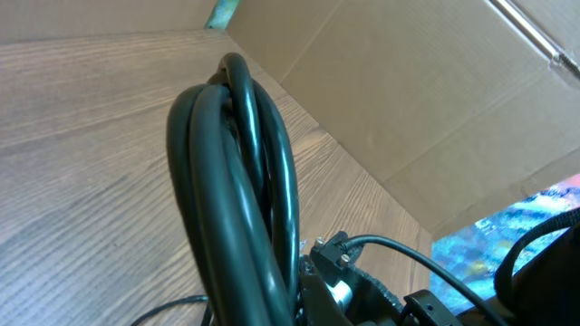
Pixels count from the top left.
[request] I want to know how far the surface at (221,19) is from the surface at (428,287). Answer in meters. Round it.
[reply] 0.81 m
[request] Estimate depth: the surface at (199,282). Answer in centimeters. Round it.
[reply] 36 cm
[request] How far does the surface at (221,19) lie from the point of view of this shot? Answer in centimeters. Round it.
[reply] 77 cm
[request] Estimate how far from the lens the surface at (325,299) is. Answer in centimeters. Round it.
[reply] 7 cm
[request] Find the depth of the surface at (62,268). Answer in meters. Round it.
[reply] 0.29 m
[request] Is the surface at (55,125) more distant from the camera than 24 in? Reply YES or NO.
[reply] NO
